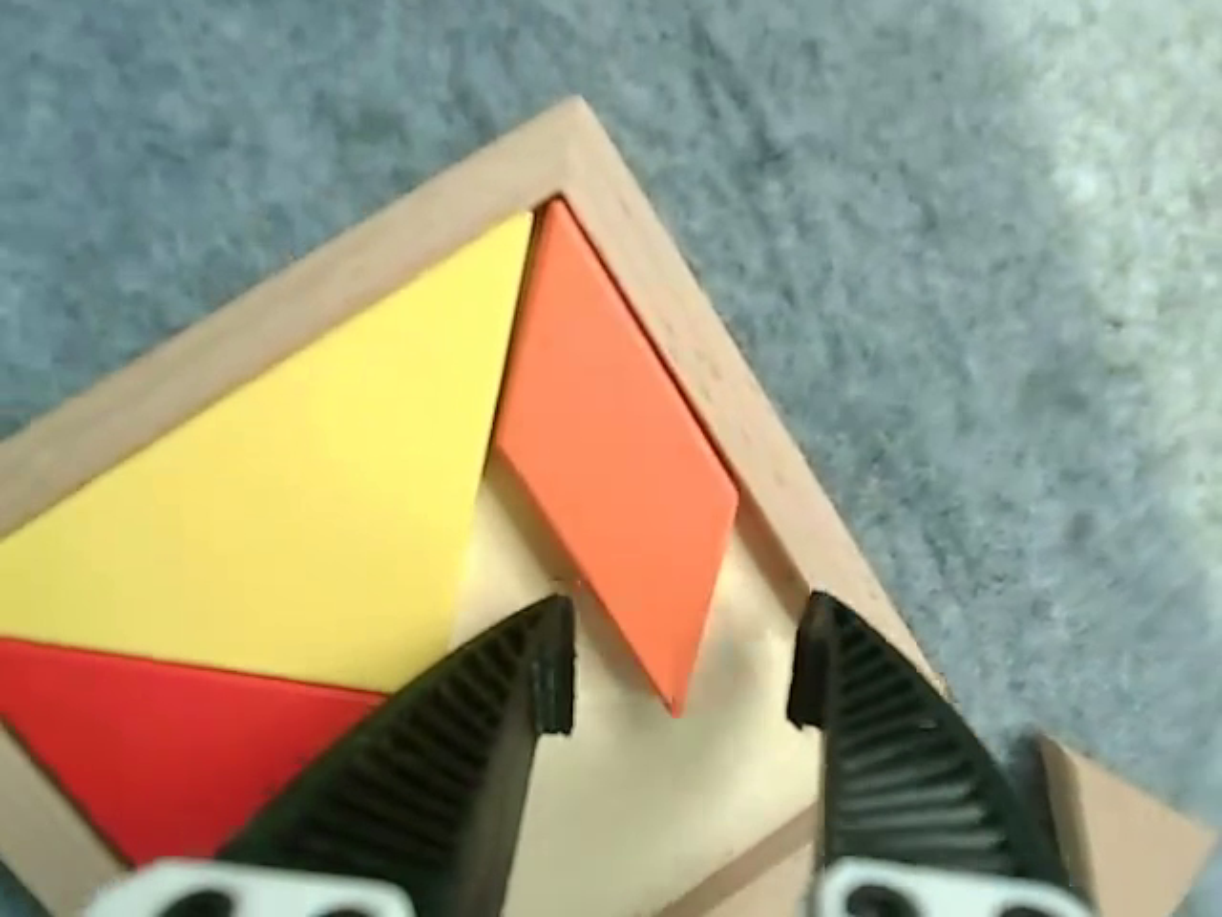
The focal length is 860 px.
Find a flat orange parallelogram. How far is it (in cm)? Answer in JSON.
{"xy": [611, 461], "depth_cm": 12.1}
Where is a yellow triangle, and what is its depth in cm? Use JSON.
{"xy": [289, 497], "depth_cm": 11.4}
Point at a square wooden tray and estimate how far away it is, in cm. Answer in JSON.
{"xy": [650, 268], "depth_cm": 12.0}
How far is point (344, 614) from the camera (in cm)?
11.7
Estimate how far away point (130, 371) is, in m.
0.110
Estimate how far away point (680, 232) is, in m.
0.128
